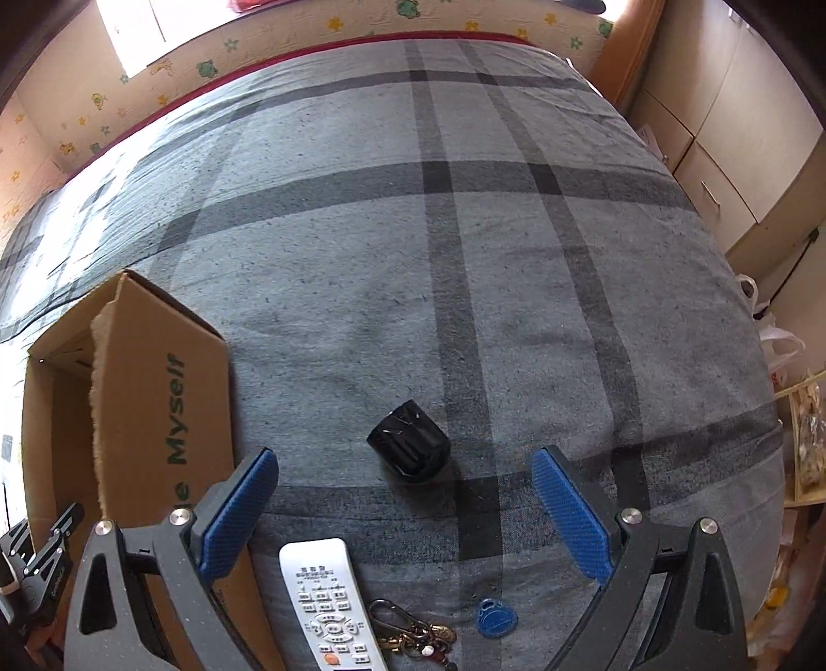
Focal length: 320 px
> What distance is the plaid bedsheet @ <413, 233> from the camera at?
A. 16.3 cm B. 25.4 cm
B
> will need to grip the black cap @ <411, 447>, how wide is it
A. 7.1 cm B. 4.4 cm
B
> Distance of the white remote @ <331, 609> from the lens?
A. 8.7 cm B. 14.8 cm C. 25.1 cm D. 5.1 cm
B
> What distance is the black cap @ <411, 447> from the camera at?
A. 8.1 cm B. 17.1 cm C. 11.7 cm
B
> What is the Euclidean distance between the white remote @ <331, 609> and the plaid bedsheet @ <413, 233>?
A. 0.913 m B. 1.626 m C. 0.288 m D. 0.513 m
C
